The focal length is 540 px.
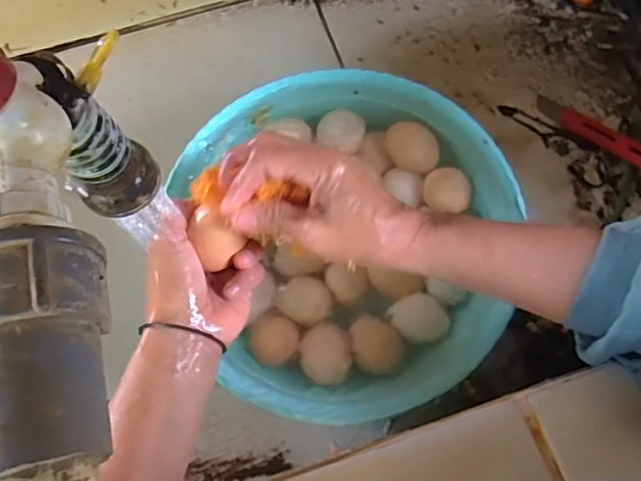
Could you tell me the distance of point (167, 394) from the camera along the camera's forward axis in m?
0.31

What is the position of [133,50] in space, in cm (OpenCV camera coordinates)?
(-20.4, -20.9, 59.6)

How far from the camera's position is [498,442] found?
321 millimetres

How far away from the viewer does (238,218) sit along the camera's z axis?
1.095 feet

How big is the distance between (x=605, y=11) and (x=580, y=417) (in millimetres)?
471

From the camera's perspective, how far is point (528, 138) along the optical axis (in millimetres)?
532

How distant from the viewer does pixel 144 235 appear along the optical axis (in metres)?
0.33

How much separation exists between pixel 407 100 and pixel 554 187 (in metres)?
0.19

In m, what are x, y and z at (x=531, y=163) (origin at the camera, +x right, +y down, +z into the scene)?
(0.214, -0.079, 0.534)

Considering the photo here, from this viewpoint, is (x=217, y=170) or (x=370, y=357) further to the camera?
(x=370, y=357)

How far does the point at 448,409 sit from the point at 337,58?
14.92 inches

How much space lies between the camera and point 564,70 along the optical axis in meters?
0.56

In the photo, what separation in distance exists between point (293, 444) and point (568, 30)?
0.52 m

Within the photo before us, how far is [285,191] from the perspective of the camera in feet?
1.10

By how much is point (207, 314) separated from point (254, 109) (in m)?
0.20

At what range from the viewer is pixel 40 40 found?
1.980ft

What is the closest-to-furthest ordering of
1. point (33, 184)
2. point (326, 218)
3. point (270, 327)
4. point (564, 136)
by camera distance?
1. point (33, 184)
2. point (326, 218)
3. point (270, 327)
4. point (564, 136)

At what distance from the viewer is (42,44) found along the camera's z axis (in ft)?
1.99

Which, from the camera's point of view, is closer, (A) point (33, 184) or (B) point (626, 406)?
(A) point (33, 184)

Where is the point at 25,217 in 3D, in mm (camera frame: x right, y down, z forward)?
(-81, -7, 153)

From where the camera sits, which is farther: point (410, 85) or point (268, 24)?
point (268, 24)

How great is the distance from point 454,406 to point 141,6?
1.714 ft

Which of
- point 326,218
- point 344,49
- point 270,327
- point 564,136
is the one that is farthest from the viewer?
point 344,49
